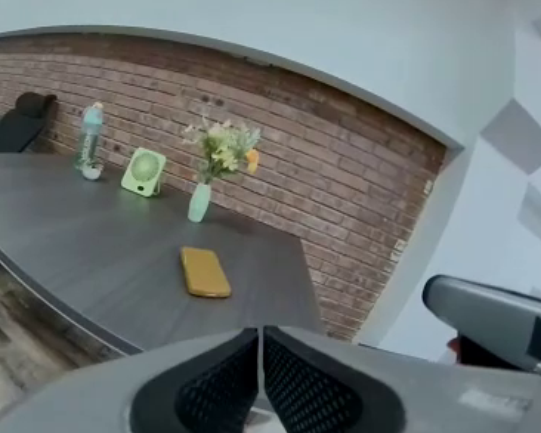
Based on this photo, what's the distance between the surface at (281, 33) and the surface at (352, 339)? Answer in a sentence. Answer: The surface at (281, 33) and the surface at (352, 339) are 152.3 cm apart.
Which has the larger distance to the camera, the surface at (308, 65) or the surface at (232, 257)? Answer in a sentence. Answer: Of the pair the surface at (308, 65) and the surface at (232, 257), the one farther out is the surface at (308, 65).
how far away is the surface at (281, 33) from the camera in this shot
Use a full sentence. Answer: The distance from the camera to the surface at (281, 33) comes out to 74.9 cm.
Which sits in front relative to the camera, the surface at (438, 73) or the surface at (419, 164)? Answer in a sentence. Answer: Of the surface at (438, 73) and the surface at (419, 164), the shallower in depth is the surface at (438, 73).
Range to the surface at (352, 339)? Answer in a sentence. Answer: In camera coordinates, the surface at (352, 339) has a depth of 111.2 cm.
